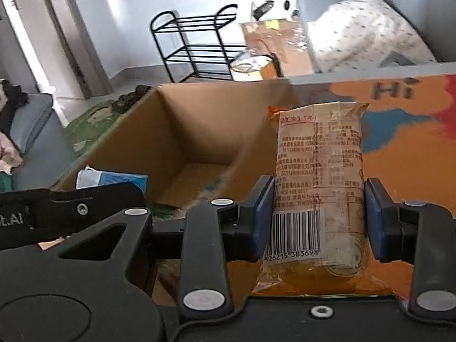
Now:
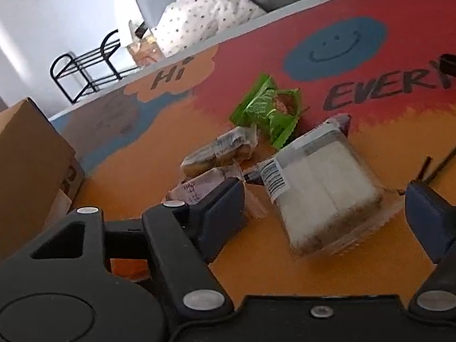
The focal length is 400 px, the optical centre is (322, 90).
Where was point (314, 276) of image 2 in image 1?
out of view
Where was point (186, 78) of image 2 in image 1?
[419, 101]
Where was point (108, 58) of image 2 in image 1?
[218, 29]
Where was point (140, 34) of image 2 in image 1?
[257, 16]
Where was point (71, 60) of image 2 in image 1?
[173, 18]
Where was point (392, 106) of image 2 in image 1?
out of view
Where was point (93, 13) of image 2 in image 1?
out of view
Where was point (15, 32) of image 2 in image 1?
out of view
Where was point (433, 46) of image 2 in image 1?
out of view
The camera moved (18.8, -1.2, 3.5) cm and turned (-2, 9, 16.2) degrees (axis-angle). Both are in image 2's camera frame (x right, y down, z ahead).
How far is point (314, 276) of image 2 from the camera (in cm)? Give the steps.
In image 1: out of view, so can't triangulate
Estimated depth ≈ 17.8 cm
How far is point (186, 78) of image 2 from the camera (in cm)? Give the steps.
In image 1: (419, 101)
Lens distortion: too large to triangulate
Estimated depth ≈ 42.5 cm
